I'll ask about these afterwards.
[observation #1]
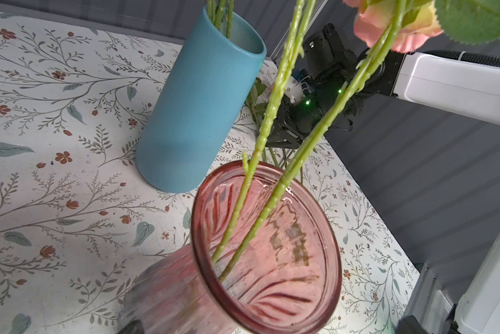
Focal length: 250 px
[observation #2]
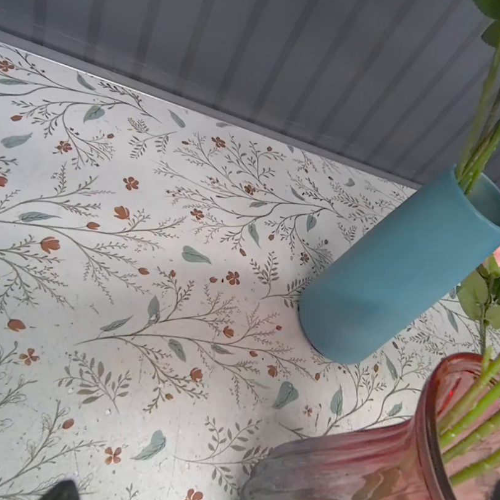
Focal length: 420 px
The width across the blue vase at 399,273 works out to 8.3 centimeters.
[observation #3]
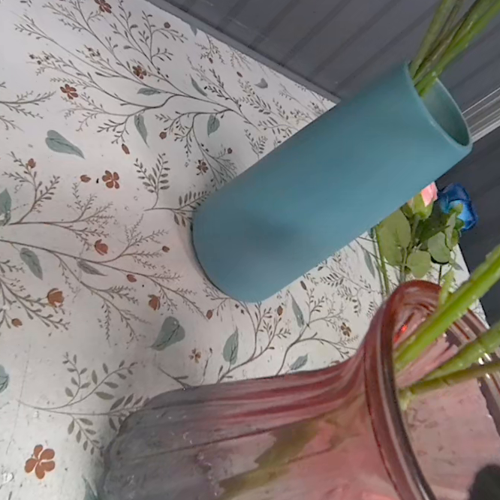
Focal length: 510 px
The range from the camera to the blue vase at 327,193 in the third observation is 34.6 centimeters.
